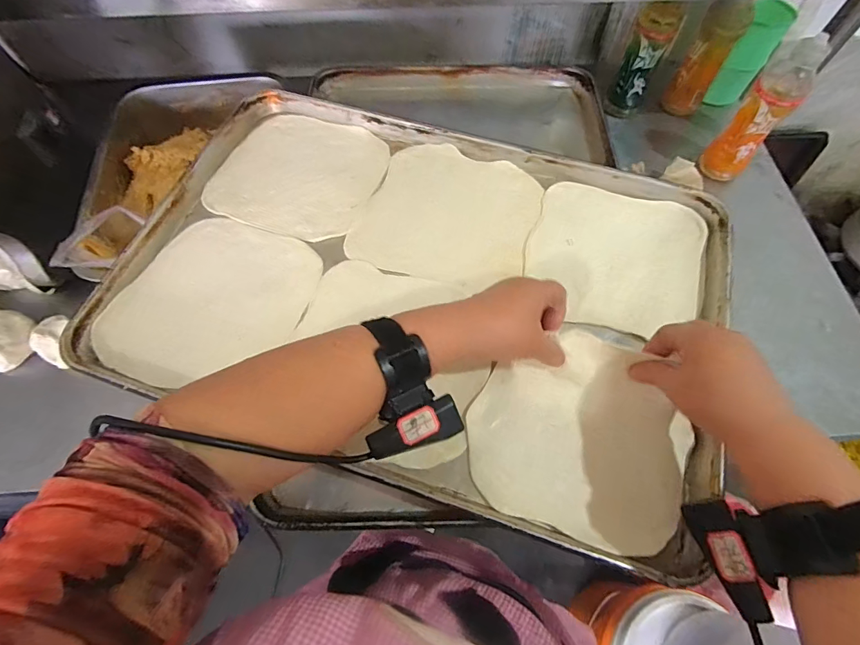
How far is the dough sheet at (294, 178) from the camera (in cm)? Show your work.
Endpoints: (230, 153), (369, 197)
True span: about 17.8 cm
Span in the image = sqrt((369 - 230)^2 + (197 - 153)^2) = 146 px
Focal length: about 420 px
Distance = focal length * true span / span in the image = 420 * 17.8 / 146 = 51.2 cm
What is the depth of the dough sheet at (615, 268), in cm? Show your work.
Endpoints: (525, 245), (701, 280)
True span: about 19.7 cm
Span in the image = sqrt((701 - 525)^2 + (280 - 245)^2) = 179 px
Distance = focal length * true span / span in the image = 420 * 19.7 / 179 = 46.2 cm
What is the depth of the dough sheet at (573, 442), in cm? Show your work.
Endpoints: (576, 329), (576, 540)
True span: about 18.3 cm
Span in the image = 540 - 329 = 211 px
Distance = focal length * true span / span in the image = 420 * 18.3 / 211 = 36.4 cm
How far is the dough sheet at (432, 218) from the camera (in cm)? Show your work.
Endpoints: (353, 223), (521, 272)
True span: about 20.3 cm
Span in the image = sqrt((521 - 353)^2 + (272 - 223)^2) = 175 px
Distance = focal length * true span / span in the image = 420 * 20.3 / 175 = 48.7 cm
